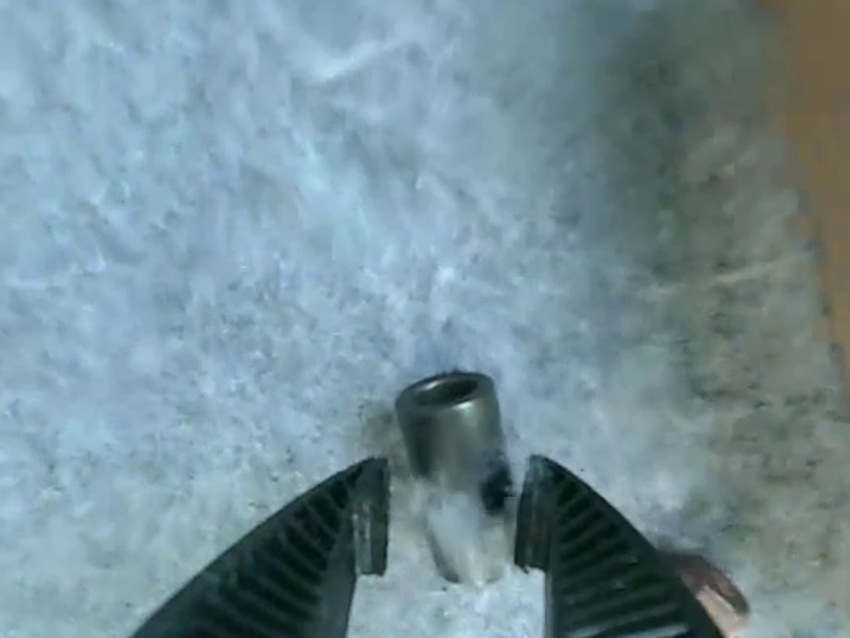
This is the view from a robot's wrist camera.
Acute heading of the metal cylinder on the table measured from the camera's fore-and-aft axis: 13°
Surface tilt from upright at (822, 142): 1°
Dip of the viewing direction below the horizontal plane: 77°
